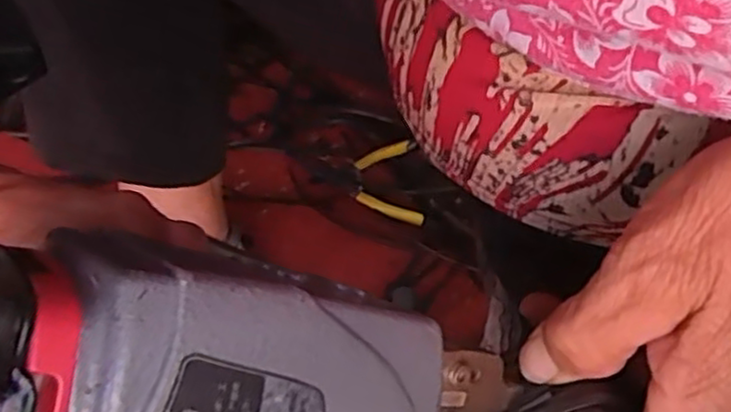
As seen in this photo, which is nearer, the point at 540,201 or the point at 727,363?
the point at 727,363

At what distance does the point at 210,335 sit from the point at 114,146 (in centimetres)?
51.1

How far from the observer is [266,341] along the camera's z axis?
0.137 meters

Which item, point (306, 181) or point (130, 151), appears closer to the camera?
point (130, 151)

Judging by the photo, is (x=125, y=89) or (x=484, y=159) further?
(x=125, y=89)

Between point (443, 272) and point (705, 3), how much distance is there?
1.943 feet

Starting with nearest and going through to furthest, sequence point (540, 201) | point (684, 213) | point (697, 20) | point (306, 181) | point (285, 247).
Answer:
point (697, 20) < point (684, 213) < point (540, 201) < point (285, 247) < point (306, 181)

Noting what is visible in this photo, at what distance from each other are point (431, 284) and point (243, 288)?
1.977ft

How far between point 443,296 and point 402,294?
4.0 cm

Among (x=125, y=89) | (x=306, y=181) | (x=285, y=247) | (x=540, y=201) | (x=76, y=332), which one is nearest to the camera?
(x=76, y=332)

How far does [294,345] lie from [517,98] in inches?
6.50

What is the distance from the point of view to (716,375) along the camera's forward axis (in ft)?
0.613

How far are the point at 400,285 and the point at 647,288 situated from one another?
0.536 metres

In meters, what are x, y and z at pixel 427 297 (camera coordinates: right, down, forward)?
(0.061, 0.090, 0.706)

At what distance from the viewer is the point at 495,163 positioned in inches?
11.54

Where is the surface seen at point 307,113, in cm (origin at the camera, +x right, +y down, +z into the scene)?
(-7.3, -11.8, 91.0)

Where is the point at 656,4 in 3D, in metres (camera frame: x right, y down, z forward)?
(0.070, -0.048, 0.172)

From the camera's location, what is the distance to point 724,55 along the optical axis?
6.74 inches

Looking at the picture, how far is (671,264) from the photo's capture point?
19.0 centimetres

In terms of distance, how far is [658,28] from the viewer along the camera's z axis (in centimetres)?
17.7

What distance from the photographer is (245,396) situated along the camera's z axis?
0.133 m

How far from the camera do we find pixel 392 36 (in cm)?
33.0

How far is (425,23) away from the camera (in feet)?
1.012
